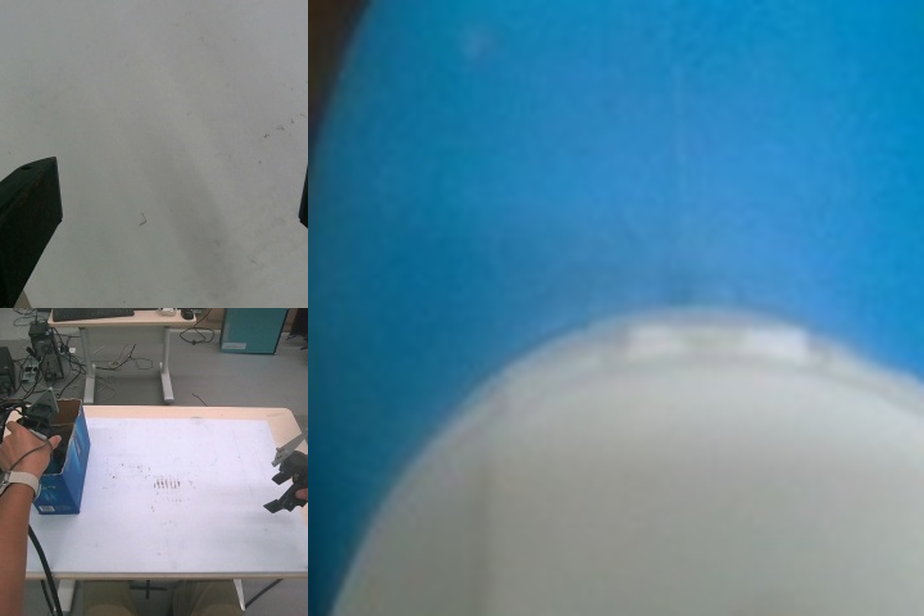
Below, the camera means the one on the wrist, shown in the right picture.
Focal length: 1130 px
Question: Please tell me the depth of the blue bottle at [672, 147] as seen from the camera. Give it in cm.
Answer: around 7.3 cm

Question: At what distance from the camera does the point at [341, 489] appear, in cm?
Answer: around 7.5 cm

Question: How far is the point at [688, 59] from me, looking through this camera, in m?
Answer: around 0.075 m

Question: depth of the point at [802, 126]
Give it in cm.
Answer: around 7.5 cm

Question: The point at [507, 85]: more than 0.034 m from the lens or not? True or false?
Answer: true

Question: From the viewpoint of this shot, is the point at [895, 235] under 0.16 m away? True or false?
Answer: true

